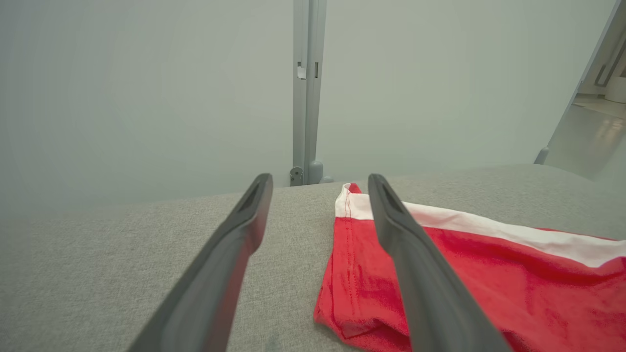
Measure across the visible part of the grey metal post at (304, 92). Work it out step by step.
True size ≈ 6.9 cm
Edges: (292, 92), (320, 93)
Apparent size = √((320 - 292)² + (93 - 92)²) = 28 px
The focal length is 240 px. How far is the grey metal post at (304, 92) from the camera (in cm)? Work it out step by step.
Distance from the camera = focal length · true size / apparent size = 240 · 6.9 / 28 = 59.1 cm
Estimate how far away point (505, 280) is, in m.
0.185
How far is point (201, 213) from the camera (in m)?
0.275
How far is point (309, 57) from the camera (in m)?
0.542
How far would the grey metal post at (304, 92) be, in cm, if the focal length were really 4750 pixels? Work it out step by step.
Distance from the camera = focal length · true size / apparent size = 4750 · 6.9 / 28 = 1170.5 cm
